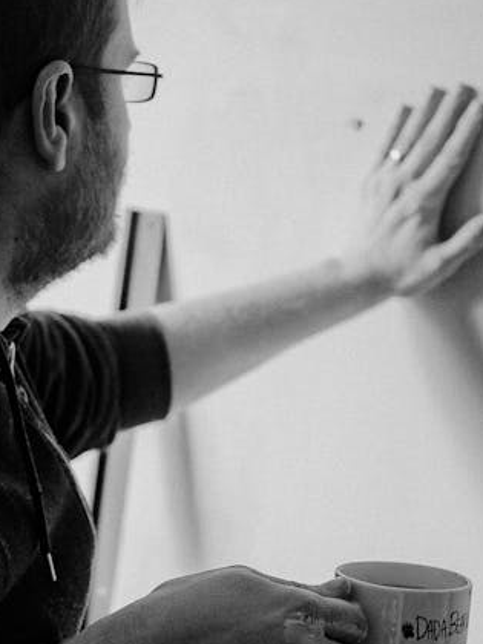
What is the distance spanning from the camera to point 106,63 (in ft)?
3.68

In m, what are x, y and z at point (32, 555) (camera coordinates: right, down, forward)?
(-0.15, 0.17, 1.03)

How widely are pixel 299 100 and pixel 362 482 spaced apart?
0.39m

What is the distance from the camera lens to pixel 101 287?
1.73m

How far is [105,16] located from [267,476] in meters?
0.62

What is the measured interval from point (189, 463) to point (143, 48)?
1.55ft

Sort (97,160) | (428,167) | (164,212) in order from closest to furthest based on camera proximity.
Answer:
1. (97,160)
2. (428,167)
3. (164,212)

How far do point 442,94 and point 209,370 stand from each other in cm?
36

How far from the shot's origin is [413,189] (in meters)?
1.35

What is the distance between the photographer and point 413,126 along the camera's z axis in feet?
4.46

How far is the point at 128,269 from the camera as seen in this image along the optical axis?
5.44 feet

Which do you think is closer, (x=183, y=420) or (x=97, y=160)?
(x=97, y=160)

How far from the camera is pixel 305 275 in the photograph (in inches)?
56.5

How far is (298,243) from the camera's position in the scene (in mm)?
1491

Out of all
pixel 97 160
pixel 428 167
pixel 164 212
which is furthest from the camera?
pixel 164 212

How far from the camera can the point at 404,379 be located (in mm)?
1419

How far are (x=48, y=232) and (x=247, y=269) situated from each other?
1.52ft

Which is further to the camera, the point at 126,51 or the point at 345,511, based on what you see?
the point at 345,511

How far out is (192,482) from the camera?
5.40ft

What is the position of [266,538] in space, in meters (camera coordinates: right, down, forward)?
(0.03, 0.24, 1.56)

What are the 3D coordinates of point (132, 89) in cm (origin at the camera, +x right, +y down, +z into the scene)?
(-9, -19, 119)

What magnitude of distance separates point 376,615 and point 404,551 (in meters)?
0.50
